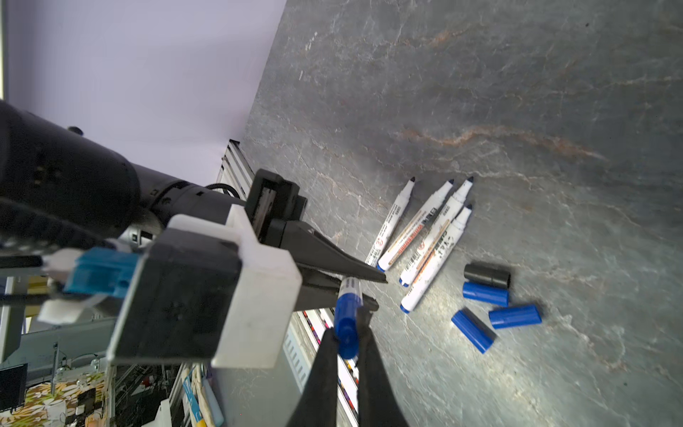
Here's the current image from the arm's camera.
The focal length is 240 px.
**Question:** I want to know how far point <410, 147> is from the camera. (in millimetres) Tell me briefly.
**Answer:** Maybe 280 mm.

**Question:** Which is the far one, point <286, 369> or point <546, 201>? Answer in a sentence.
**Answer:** That would be point <286, 369>.

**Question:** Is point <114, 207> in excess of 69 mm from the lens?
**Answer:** yes

